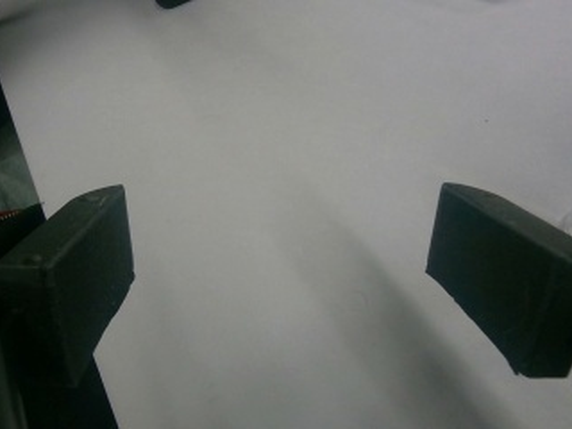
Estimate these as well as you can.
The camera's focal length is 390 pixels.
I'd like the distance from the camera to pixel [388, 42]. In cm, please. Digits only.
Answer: 19.6
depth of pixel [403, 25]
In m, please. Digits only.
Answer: 0.199
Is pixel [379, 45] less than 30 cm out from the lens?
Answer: yes
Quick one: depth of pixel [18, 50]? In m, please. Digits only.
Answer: 0.294
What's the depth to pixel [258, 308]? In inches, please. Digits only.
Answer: 5.9
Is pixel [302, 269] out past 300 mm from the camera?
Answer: no
